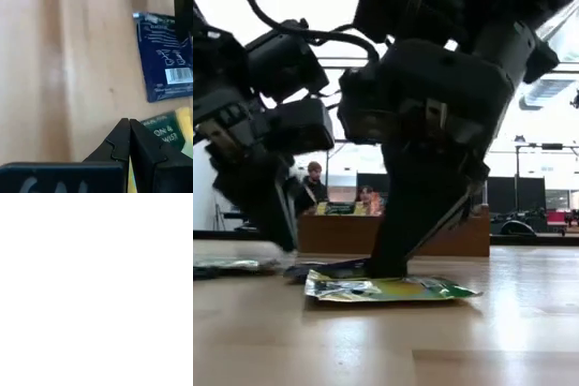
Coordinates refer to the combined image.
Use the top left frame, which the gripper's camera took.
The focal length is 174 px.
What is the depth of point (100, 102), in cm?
11.5
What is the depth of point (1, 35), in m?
0.10
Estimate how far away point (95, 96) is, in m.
0.11
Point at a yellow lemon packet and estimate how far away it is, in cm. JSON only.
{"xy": [171, 134], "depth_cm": 12.4}
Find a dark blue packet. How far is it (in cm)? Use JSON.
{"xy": [171, 66], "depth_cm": 13.5}
